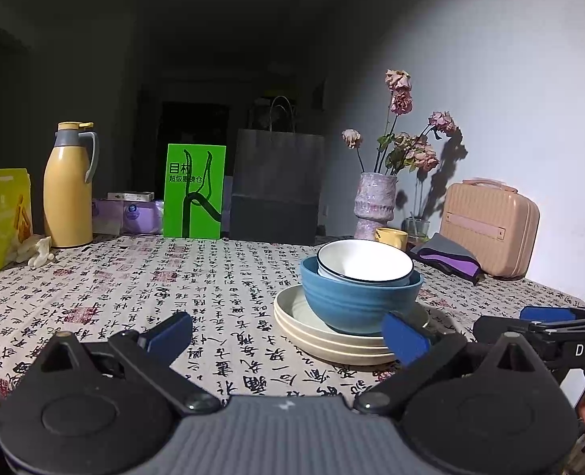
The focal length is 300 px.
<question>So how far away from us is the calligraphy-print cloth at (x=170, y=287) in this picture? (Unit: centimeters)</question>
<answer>About 48.3 cm.</answer>
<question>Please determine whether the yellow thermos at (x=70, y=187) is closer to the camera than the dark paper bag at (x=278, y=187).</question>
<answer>Yes.</answer>
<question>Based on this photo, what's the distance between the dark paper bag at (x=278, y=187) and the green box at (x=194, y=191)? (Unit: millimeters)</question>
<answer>Roughly 249 mm in a straight line.</answer>
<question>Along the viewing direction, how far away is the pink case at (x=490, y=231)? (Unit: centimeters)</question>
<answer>71.2 cm or so.</answer>
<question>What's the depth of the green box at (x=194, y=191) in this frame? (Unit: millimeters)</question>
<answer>Close to 839 mm.</answer>
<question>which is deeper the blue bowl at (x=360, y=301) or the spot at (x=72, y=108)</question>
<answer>The spot at (x=72, y=108), by depth.</answer>
